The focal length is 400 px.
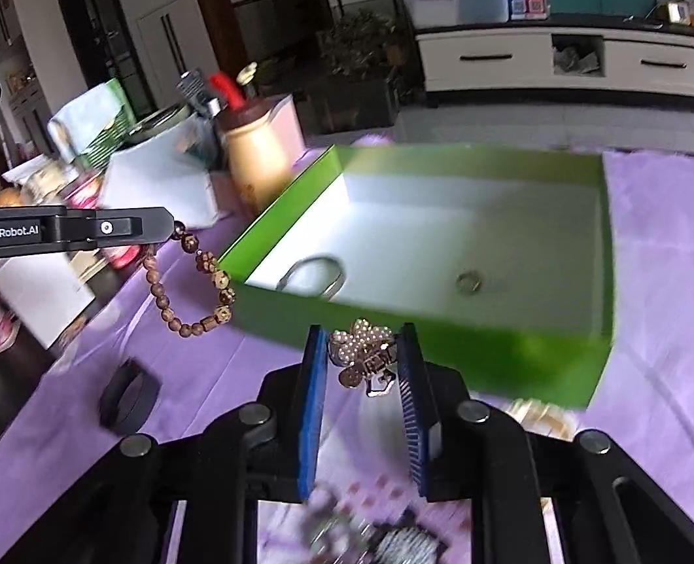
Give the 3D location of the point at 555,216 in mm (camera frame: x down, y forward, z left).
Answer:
(-57, 338, -195)

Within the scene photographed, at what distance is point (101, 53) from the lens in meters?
2.91

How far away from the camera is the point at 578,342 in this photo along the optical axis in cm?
17.2

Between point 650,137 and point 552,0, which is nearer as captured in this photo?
point 650,137

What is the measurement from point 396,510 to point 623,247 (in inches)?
11.09

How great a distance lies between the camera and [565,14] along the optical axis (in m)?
1.36

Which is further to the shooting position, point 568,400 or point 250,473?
point 568,400

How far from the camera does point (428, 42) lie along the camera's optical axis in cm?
151.1

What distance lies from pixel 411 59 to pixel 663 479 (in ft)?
6.43

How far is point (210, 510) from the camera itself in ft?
0.18

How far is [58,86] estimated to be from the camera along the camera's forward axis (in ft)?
8.63

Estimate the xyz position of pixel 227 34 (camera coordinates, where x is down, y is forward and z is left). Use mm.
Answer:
(-1646, 2267, 840)

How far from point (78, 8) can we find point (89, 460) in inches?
165.07

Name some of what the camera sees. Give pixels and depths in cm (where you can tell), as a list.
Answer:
- black band (129, 395)
- small pearl-studded brooch (365, 356): 12.4 cm

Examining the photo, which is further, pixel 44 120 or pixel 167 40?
pixel 44 120

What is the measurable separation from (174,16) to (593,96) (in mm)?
2633

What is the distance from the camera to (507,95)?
5.214ft

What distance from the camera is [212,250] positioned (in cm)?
45.2
